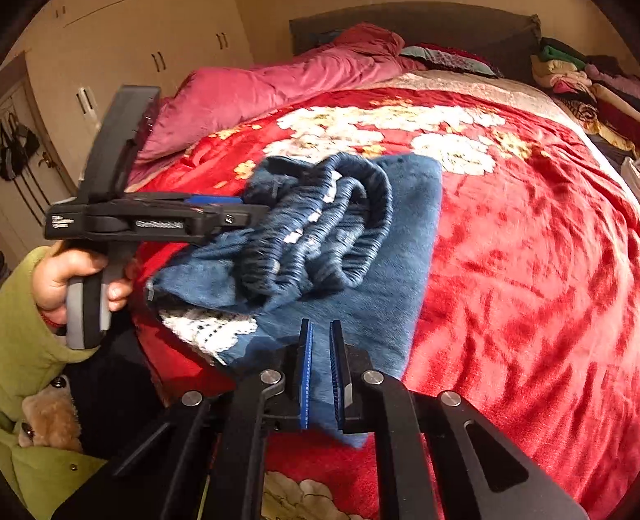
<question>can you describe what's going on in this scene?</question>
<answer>a bed with a red floral cover has a blue denim garment lying on it, partly folded, with black gripper jaws open in front of it. someone in a green sleeve is holding another gripper device on the left. there are pale cabinets behind the bed and a pile of folded clothes on the right.</answer>
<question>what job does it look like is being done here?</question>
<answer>folding a denim garment on a bed</answer>
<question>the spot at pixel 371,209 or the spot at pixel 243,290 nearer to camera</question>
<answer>The spot at pixel 243,290.</answer>
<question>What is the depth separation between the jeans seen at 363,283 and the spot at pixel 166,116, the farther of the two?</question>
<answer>32.0 centimetres.</answer>
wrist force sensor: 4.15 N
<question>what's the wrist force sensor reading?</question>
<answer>the wrist force sensor reads 4.15 N.</answer>
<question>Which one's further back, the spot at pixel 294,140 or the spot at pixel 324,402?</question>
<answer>The spot at pixel 294,140.</answer>
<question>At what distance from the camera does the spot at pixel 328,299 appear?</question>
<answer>15.1 centimetres.</answer>
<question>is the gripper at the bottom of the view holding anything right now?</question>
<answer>no, its two black jaws are open and don't seem to be gripping anything.</answer>
